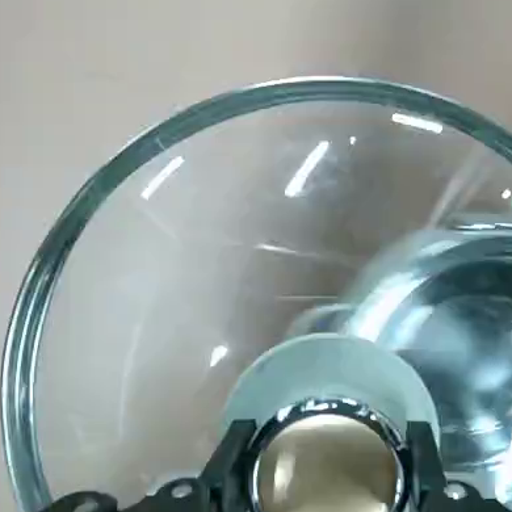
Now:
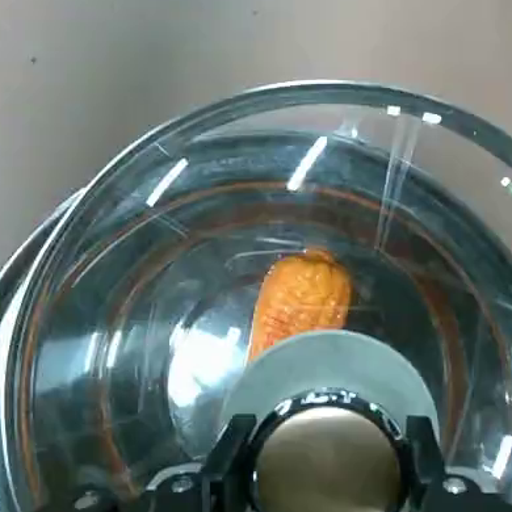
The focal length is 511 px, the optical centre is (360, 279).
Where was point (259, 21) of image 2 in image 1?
[462, 101]
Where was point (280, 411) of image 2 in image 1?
moved
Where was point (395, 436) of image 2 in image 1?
moved
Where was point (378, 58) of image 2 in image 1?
out of view
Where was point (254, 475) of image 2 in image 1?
moved
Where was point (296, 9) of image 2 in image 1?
[489, 92]
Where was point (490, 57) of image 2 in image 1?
out of view
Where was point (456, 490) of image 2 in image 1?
on the gripper
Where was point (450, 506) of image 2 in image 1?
on the gripper
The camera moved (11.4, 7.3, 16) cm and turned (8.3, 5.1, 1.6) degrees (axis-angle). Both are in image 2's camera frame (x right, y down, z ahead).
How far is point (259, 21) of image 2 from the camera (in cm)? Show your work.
Same point in image 1: (462, 101)
Lens distortion: small
Without the rotation = (462, 101) rotated by (-8.3, -5.1, -1.6) degrees = (409, 180)
Parallax in y = 180 - 21 = 159 px
Pixels from centre = 180 - 279 = -99 px
Depth = (focal length * move down - pixels from centre * move ahead) / parallax = (511 * 7.3 - (-99) * 16) / 159 = (3730.3 - (-1584)) / 159 = 5314.3 / 159 = 33.4 cm
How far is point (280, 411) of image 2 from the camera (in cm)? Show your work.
Same point in image 1: it moved, so can't triangulate
Depth by eye ≈ 12.8 cm
